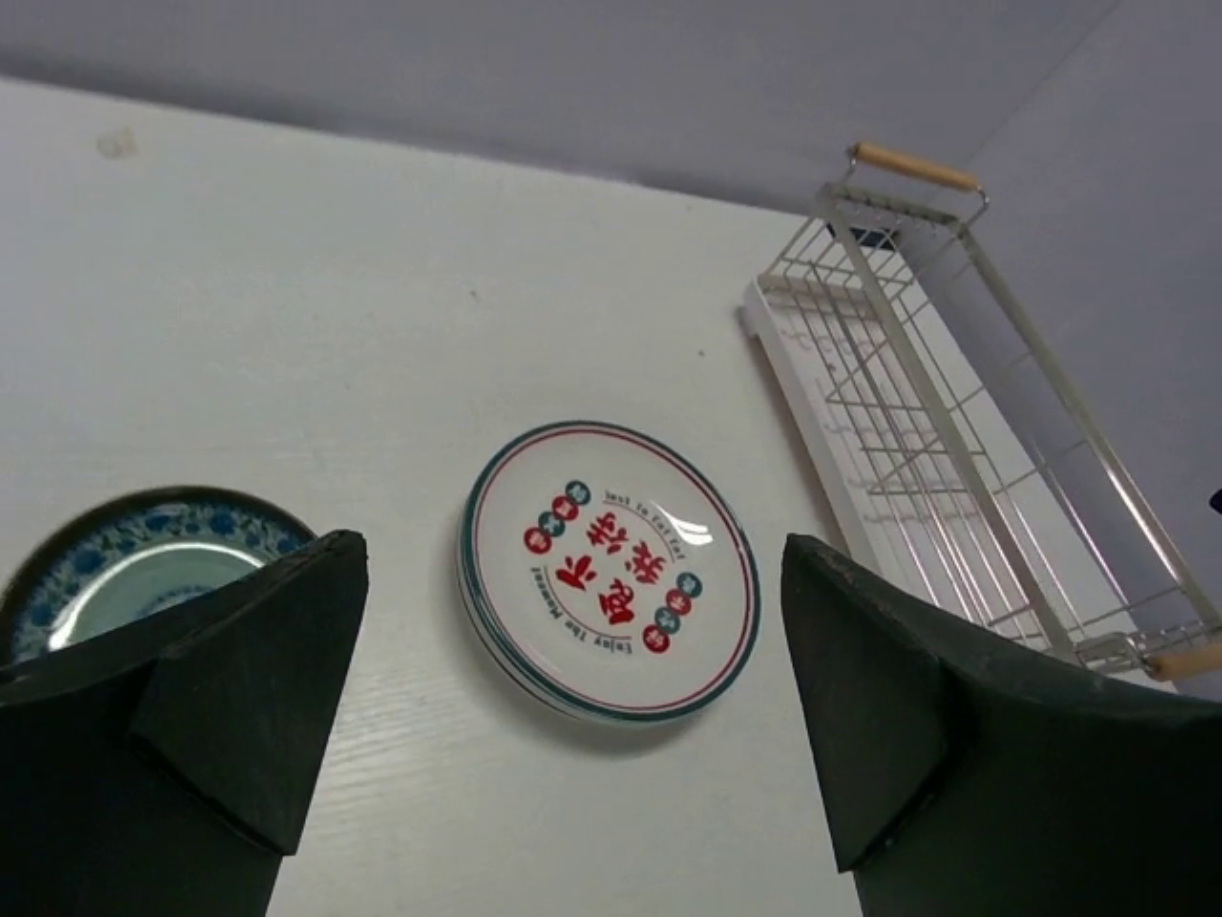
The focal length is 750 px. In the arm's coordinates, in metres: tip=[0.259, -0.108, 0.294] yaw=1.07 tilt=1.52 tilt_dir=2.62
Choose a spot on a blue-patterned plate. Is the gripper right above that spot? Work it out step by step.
Blue-patterned plate: at (146, 553)
Where the gripper would land: (333, 815)
Gap right in the image: about -0.115 m
Gap up in the image: about 0.104 m
Image right, in the arm's axes = (cos(yaw), sin(yaw)) = (cos(1.07), sin(1.07)) = (0.480, 0.877)
Image up, in the arm's axes = (-sin(yaw), cos(yaw)) = (-0.877, 0.480)
Move = gap right * image right + gap up * image up = -0.115 * (0.480, 0.877) + 0.104 * (-0.877, 0.480) = (-0.146, -0.051) m
Goal = tip + move = (0.259, -0.108) + (-0.146, -0.051) = (0.113, -0.159) m
Distance to move = sqrt((-0.146)^2 + (-0.051)^2) = 0.155 m
Lined up (within 0.02 m)? 0.155 >= 0.02, so no
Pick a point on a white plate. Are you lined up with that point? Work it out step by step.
White plate: at (613, 583)
Where the gripper would land: (333, 815)
Gap right in the image: about 0.137 m
Gap up in the image: about 0.142 m
Image right, in the arm's axes = (cos(yaw), sin(yaw)) = (cos(1.07), sin(1.07)) = (0.480, 0.877)
Image up, in the arm's axes = (-sin(yaw), cos(yaw)) = (-0.877, 0.480)
Move = gap right * image right + gap up * image up = 0.137 * (0.480, 0.877) + 0.142 * (-0.877, 0.480) = (-0.059, 0.188) m
Goal = tip + move = (0.259, -0.108) + (-0.059, 0.188) = (0.200, 0.080) m
Distance to move = sqrt((-0.059)^2 + 0.188^2) = 0.197 m
Lined up (within 0.02 m)? 0.197 >= 0.02, so no
